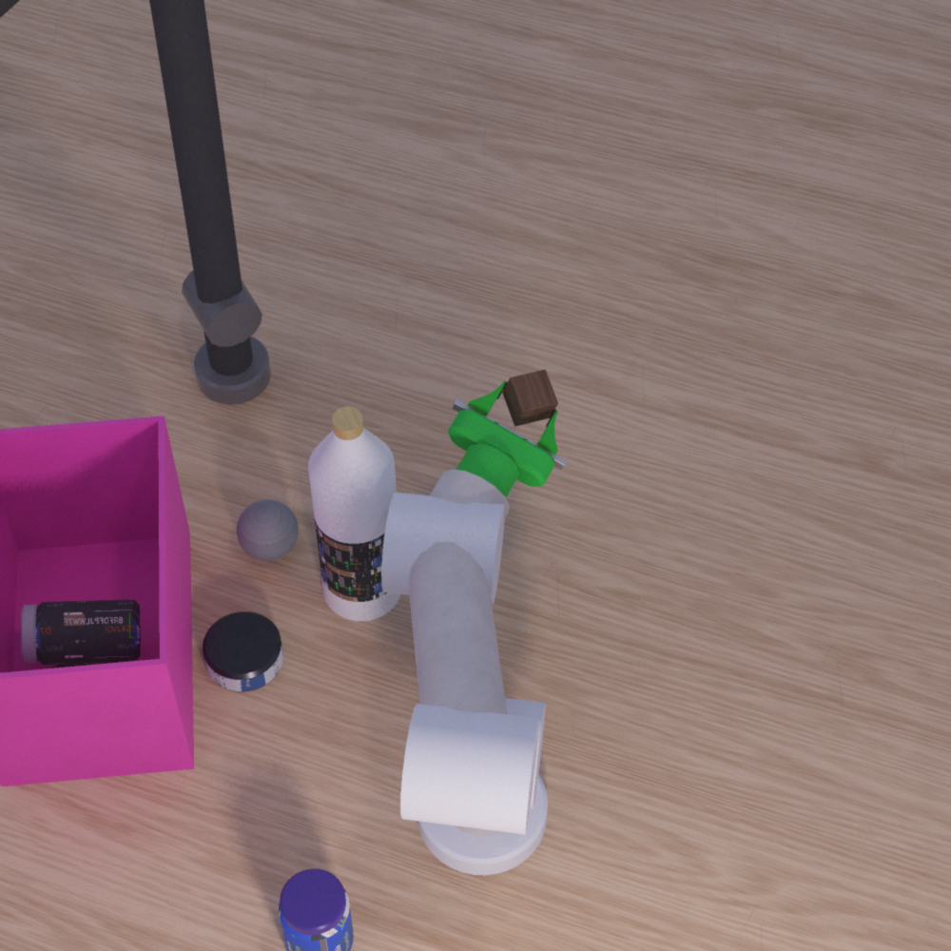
> What's the distance from my viewpoint to the bottle at pixel 352,515?
A) 3.44 m
B) 1.89 m
B
> What's the 3D distance the bottle at pixel 352,515 to the cube at pixel 530,397?
A) 0.22 m
B) 0.07 m
C) 0.12 m
A
> What is the distance between the camera and the can at pixel 242,651?
A) 9.59 m
B) 0.91 m
C) 2.00 m
D) 4.37 m
C
> The spot at 413,699 is how far from the camera?
A) 2.00 m
B) 11.63 m
C) 3.60 m
D) 6.47 m
A
